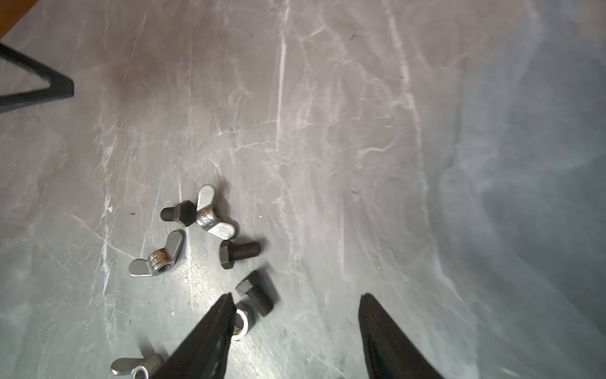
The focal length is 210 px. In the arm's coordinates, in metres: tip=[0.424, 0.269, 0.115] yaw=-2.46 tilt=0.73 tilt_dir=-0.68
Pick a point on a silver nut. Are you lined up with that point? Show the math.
Silver nut: pixel (240, 324)
Spot straight below the gripper: (314, 272)
Gap right in the image ≈ -0.063 m
Gap up in the image ≈ -0.040 m
Image right, in the arm's axes = (cos(yaw), sin(yaw)) = (cos(-2.46), sin(-2.46)) = (-0.777, -0.630)
Image up, in the arm's axes = (-sin(yaw), cos(yaw)) = (0.630, -0.777)
Move = gap right × image right + gap up × image up = -0.063 × (-0.777, -0.630) + (-0.040) × (0.630, -0.777) = (0.024, 0.071) m
New position = tip + move = (0.424, 0.269) + (0.024, 0.071) = (0.448, 0.340) m
Distance to move = √(0.024² + 0.071²) = 0.075 m
Lined up (within 0.02 m)? 0.075 ≥ 0.02, so no
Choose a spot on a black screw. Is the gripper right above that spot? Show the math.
Black screw: pixel (256, 297)
Spot straight below the gripper: (314, 272)
Gap right in the image ≈ -0.048 m
Gap up in the image ≈ -0.018 m
Image right, in the arm's axes = (cos(yaw), sin(yaw)) = (cos(-2.46), sin(-2.46)) = (-0.777, -0.630)
Image up, in the arm's axes = (-sin(yaw), cos(yaw)) = (0.630, -0.777)
Move = gap right × image right + gap up × image up = -0.048 × (-0.777, -0.630) + (-0.018) × (0.630, -0.777) = (0.026, 0.044) m
New position = tip + move = (0.424, 0.269) + (0.026, 0.044) = (0.450, 0.313) m
Distance to move = √(0.026² + 0.044²) = 0.051 m
Lined up (within 0.02 m)? 0.051 ≥ 0.02, so no
